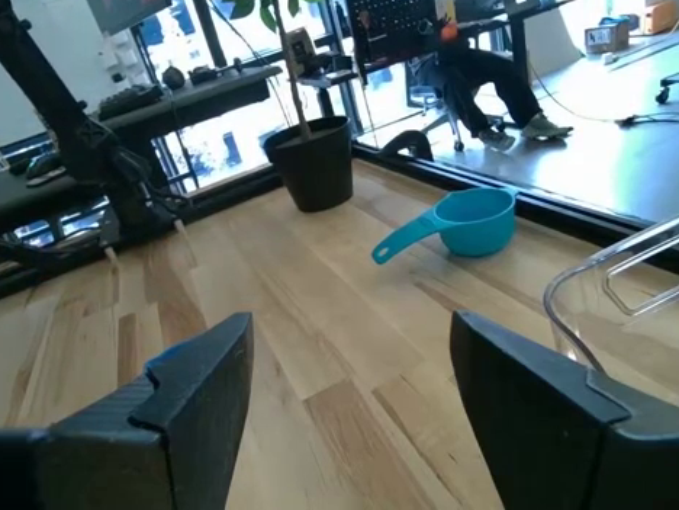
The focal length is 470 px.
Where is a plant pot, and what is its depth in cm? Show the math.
Pixel: (312, 162)
Endpoints: (281, 177), (350, 154)
Apparent size = √((350 − 281)² + (177 − 154)²) = 73 px
Actual size ≈ 9.5 cm
Distance = focal length × actual size / apparent size = 470 × 9.5 / 73 = 61.2 cm
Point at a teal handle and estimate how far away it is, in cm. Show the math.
Pixel: (425, 225)
Endpoints: (372, 255), (440, 218)
Apparent size = √((440 − 372)² + (255 − 218)²) = 77 px
Actual size ≈ 6.8 cm
Distance = focal length × actual size / apparent size = 470 × 6.8 / 77 = 41.5 cm
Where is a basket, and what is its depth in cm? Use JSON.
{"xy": [668, 329], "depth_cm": 29.3}
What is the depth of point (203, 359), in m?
0.08
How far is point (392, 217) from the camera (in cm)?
54.9
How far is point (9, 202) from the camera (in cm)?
101.0
